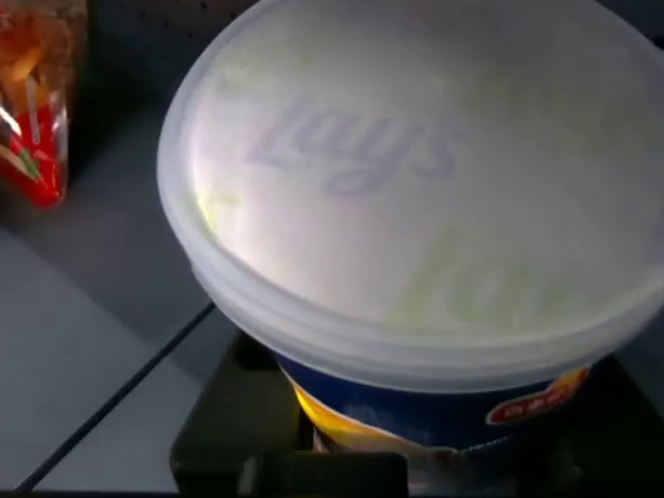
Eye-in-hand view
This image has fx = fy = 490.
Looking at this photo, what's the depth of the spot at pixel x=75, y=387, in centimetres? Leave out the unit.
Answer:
27.0
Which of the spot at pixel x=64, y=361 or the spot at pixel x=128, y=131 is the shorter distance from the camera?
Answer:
spot at pixel x=64, y=361
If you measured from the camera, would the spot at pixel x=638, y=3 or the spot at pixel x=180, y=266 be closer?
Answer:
spot at pixel x=638, y=3
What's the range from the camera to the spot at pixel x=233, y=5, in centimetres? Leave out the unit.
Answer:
28.5
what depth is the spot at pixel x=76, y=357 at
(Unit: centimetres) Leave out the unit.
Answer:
28.2
